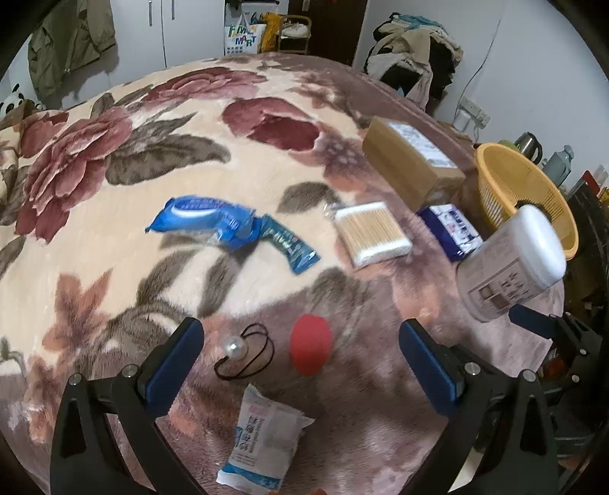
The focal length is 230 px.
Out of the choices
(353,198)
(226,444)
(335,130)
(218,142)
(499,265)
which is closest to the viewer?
(226,444)

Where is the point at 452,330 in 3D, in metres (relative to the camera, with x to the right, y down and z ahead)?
(0.173, 0.088, 0.222)

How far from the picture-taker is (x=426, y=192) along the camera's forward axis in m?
0.296

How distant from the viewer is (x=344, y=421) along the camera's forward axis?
175mm

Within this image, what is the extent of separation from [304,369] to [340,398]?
0.148ft

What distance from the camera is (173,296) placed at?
21.1 cm

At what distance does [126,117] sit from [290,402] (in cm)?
72.5

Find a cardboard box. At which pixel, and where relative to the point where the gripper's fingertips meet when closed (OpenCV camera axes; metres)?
(411, 160), offset (0.160, -0.174, 0.172)

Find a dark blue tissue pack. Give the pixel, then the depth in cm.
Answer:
(451,229), 29.0 cm

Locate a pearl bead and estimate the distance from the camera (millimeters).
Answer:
(238, 350), 193 millimeters

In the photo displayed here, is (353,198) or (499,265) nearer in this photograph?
(499,265)

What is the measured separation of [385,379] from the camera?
197mm

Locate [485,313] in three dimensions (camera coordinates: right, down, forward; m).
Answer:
(0.231, 0.075, 0.225)

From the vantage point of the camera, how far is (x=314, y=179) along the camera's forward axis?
32.2 centimetres

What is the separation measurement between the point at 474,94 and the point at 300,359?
186.2 cm

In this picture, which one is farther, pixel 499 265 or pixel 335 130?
pixel 335 130

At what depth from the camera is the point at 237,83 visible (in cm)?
51.8

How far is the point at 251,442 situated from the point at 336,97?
25.85 inches

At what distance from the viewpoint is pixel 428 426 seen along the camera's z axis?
0.553 feet

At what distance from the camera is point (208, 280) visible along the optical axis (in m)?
0.227

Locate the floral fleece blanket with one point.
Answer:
(114, 160)
